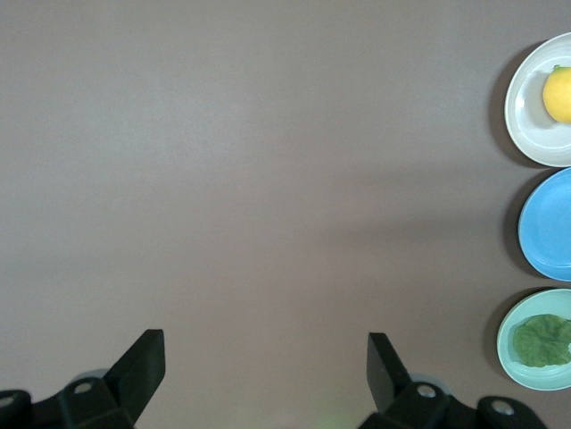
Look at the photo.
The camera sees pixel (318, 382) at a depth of 65.3cm.
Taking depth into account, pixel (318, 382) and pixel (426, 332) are 22.1cm apart.
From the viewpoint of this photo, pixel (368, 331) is 63.0cm away.
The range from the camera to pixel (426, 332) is 62.9cm.
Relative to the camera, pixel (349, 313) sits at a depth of 62.4cm.
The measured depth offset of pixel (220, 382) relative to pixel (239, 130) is 9.3cm.
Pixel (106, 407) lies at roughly 9.5cm from the camera.
